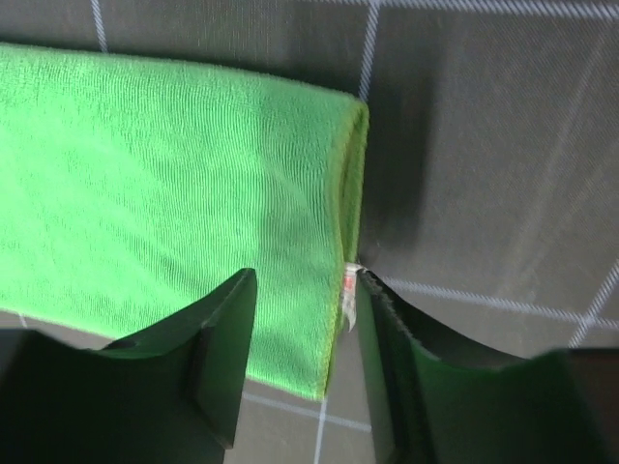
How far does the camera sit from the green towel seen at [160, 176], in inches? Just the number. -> 6.0
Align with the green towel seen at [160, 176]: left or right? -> left
